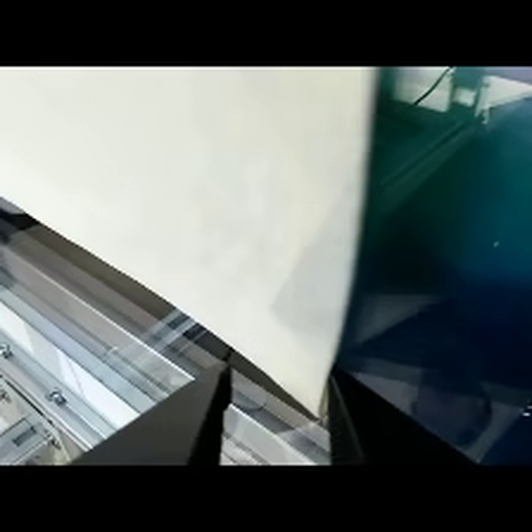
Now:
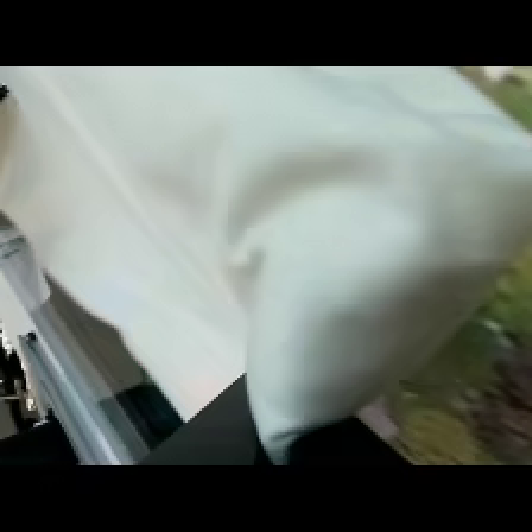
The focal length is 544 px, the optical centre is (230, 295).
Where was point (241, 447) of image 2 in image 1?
on the gripper
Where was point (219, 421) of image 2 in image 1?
on the gripper
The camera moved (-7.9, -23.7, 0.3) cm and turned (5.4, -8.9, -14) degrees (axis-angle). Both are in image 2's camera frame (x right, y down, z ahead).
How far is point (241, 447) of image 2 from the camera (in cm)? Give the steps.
Same point in image 1: it moves with the camera, so can't triangulate
Depth by eye: about 11.3 cm
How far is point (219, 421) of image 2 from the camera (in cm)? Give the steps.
Same point in image 1: it moves with the camera, so can't triangulate
Depth by eye: about 12.1 cm
